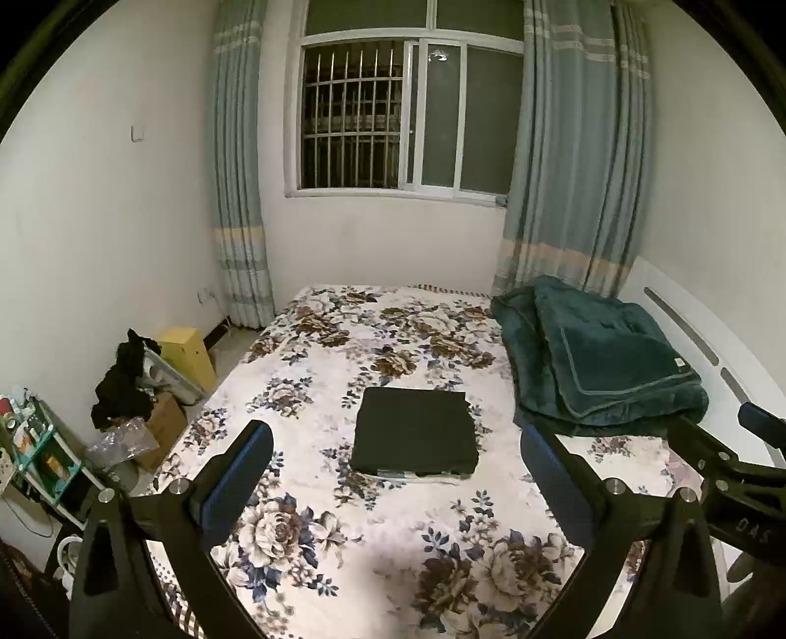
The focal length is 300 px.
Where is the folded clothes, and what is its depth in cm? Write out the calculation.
Position in the image: (415, 432)
Endpoints: (354, 432), (476, 438)
Span in pixels = sqrt((476 - 354)**2 + (438 - 432)**2) = 122 px
Physical span ~ 34.7 cm
Distance = focal length * physical span / span in pixels = 300 * 34.7 / 122 = 85.3 cm
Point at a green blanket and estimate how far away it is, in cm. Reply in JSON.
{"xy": [603, 364], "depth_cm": 85.0}
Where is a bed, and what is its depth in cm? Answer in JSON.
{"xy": [315, 495], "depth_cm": 72.6}
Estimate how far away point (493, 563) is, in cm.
57.4
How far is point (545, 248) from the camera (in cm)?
173.8
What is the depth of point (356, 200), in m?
1.84
